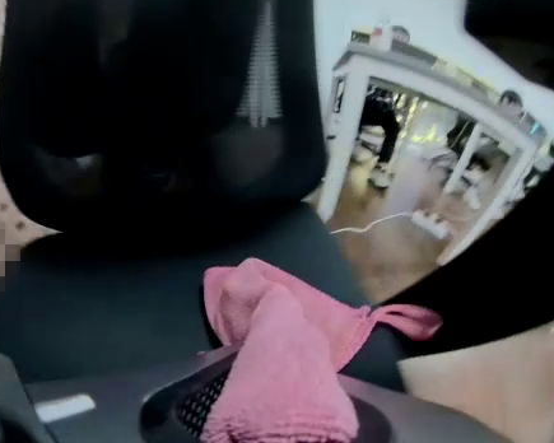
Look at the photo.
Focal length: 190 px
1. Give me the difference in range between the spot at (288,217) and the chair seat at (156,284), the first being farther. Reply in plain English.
The range offset of the spot at (288,217) beyond the chair seat at (156,284) is 79 millimetres.
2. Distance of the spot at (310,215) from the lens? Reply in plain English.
The camera is separated from the spot at (310,215) by 220 millimetres.
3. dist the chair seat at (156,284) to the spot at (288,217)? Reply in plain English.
The straight-line distance between the chair seat at (156,284) and the spot at (288,217) is 149 millimetres.
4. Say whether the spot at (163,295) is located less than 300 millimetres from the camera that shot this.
Yes
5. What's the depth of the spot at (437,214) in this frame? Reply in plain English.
The distance between the lens and the spot at (437,214) is 1218 millimetres.
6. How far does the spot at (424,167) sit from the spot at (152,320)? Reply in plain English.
The distance of the spot at (152,320) from the spot at (424,167) is about 2676 millimetres.
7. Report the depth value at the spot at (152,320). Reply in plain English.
Relative to the camera, the spot at (152,320) sits at a depth of 113 millimetres.
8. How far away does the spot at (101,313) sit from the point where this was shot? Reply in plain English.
The spot at (101,313) sits 111 millimetres from the camera.
